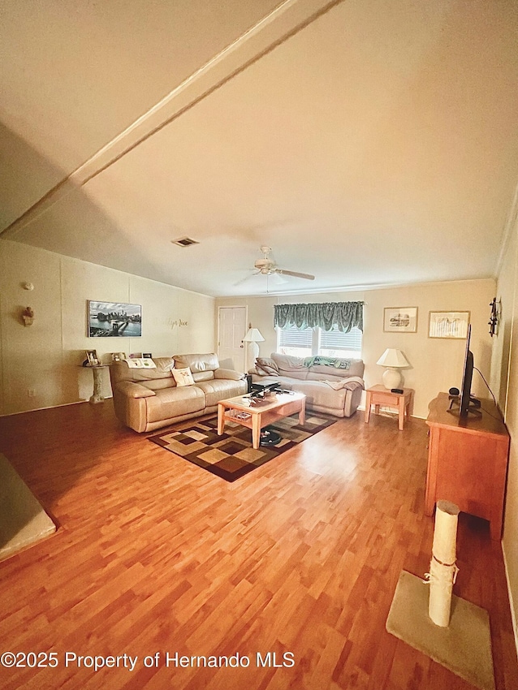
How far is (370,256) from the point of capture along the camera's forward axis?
349cm

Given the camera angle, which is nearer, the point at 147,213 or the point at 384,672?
the point at 384,672

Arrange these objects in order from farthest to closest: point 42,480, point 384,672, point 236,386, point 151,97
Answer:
point 236,386, point 42,480, point 151,97, point 384,672

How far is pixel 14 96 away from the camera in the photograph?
1604 mm

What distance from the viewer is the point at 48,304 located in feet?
14.8

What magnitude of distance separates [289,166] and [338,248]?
1541mm

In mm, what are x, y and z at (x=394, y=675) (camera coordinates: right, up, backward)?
(553, -1352, -1094)

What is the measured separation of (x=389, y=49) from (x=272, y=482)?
2.95 m

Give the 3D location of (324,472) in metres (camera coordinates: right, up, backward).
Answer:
(0.66, -1.28, -2.69)

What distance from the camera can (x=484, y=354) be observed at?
393 cm

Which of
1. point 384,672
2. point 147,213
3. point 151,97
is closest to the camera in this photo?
point 384,672

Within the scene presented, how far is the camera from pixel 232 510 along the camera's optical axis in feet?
6.88

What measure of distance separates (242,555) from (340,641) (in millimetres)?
668

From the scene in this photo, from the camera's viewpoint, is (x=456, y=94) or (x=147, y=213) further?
(x=147, y=213)

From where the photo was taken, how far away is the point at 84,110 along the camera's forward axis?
66.8 inches

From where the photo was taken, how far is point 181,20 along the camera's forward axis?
46.4 inches

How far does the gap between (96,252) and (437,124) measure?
15.3ft

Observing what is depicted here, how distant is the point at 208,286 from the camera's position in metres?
6.23

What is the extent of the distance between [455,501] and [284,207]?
2822 millimetres

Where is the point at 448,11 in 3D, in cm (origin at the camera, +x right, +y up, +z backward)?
(74, 129, -104)

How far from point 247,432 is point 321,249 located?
2632 mm

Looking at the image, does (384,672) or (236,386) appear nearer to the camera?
(384,672)

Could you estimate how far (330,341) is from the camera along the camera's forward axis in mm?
5672
